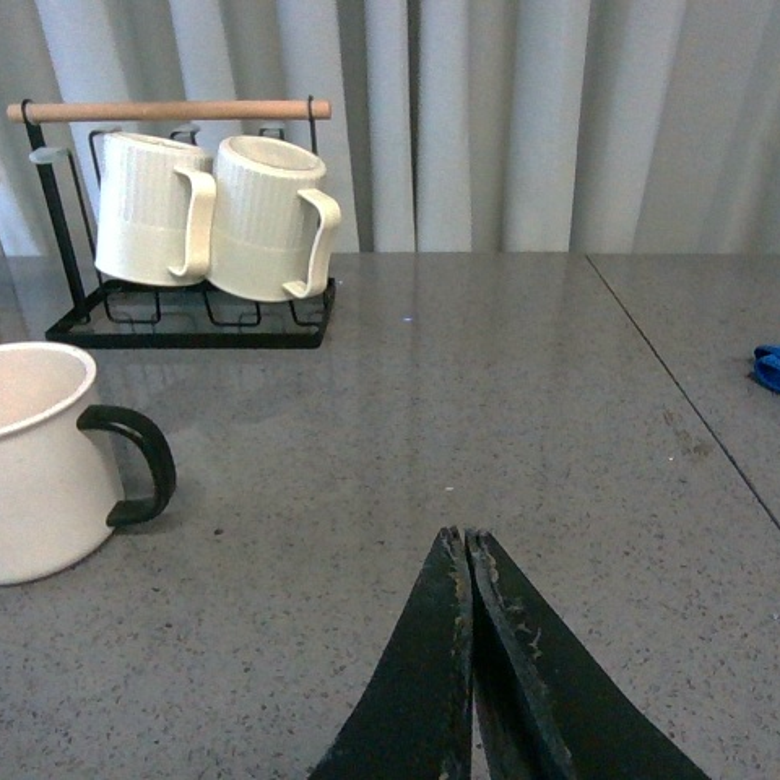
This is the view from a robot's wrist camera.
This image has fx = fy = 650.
The arm's lateral step to align the jaws with the small white mug located at x=156, y=182 is 17.3 cm to the left.
Only counting the approach direction, the small white mug located at x=156, y=182 is forward of the fingertip plane by 39.5 cm.
